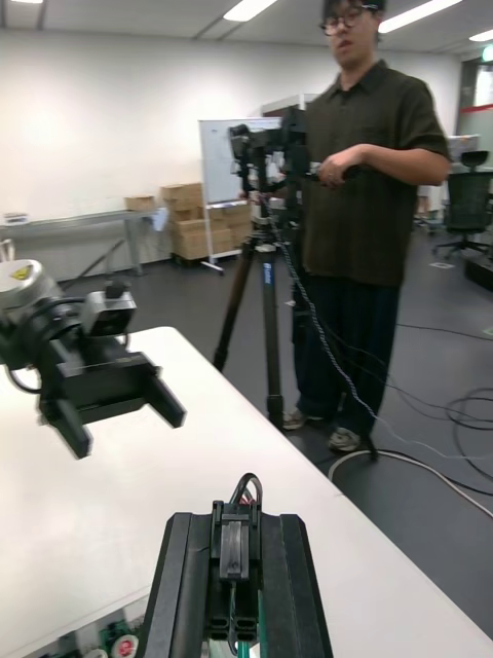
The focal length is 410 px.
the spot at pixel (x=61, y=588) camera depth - 0.50 m
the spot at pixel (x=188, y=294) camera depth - 4.16 m
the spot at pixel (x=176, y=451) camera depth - 0.74 m
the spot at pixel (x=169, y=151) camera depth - 4.87 m
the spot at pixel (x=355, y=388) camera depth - 1.62 m
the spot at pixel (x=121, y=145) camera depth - 4.60 m
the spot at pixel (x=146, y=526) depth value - 0.59 m
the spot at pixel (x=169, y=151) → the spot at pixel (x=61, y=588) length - 5.06 m
